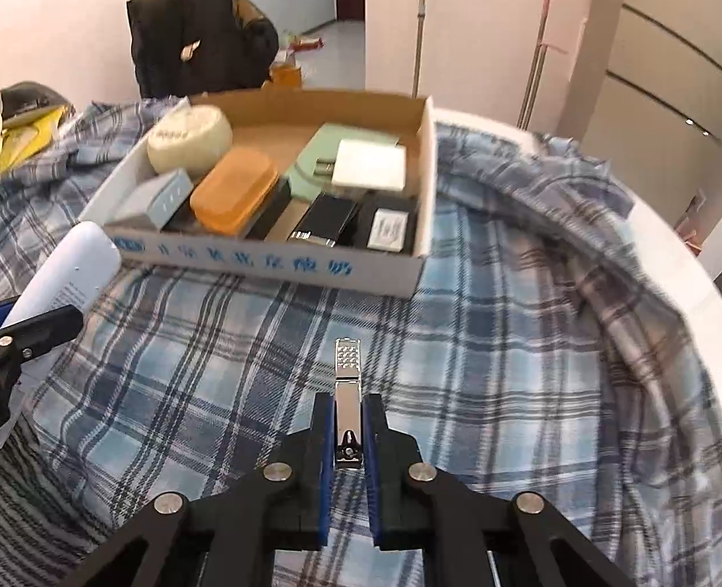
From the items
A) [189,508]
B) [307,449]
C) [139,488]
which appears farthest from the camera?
[139,488]

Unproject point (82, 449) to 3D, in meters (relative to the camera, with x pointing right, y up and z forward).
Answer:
(-0.159, -0.087, 0.140)

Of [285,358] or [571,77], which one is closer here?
[285,358]

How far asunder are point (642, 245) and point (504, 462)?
0.830 feet

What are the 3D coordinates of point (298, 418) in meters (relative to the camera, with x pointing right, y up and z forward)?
(-0.030, -0.062, 0.165)

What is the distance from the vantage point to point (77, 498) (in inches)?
4.72

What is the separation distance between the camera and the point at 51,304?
0.403 feet

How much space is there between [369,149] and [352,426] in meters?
0.200

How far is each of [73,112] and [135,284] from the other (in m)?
0.532

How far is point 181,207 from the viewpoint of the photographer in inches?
8.80

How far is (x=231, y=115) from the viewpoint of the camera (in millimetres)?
304

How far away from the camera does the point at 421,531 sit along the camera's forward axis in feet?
0.210

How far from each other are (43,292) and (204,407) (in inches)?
4.14

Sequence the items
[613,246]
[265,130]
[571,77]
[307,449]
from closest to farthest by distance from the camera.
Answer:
[307,449] → [613,246] → [265,130] → [571,77]

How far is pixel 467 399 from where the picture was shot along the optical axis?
170 mm

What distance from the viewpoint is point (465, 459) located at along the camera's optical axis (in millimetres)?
152

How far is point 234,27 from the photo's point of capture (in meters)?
1.049

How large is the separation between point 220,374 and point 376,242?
4.54 inches

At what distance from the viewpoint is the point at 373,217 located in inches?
8.53

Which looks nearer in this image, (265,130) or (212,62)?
(265,130)

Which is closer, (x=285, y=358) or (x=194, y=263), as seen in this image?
(x=285, y=358)

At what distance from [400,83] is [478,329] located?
1.653m

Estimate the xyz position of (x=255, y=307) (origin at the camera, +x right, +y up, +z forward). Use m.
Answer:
(-0.061, -0.008, 0.198)
